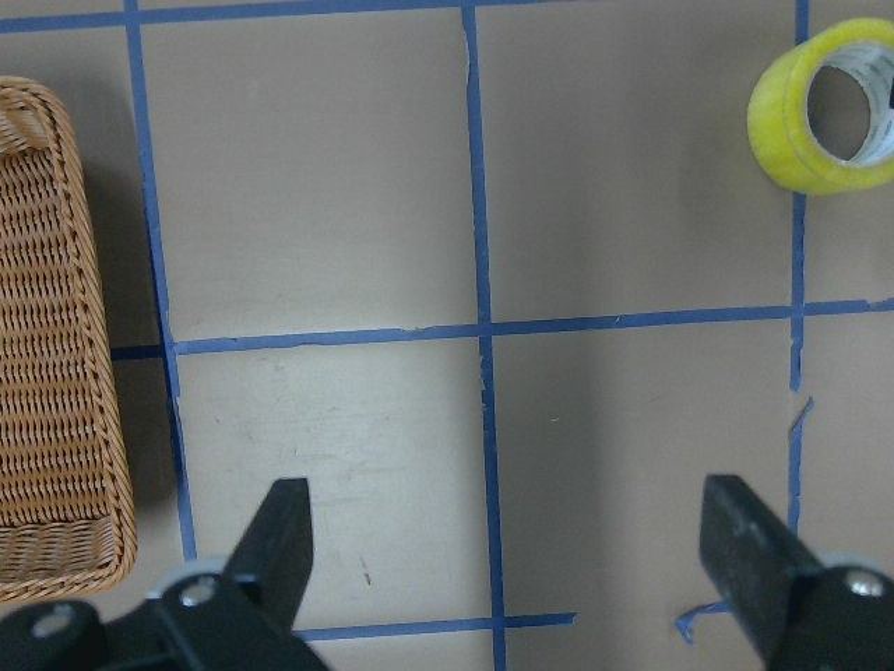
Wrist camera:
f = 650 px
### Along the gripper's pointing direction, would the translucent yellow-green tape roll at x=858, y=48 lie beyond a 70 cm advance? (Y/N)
N

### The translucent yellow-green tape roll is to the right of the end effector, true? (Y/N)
Y

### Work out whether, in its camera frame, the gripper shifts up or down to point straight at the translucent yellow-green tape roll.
up

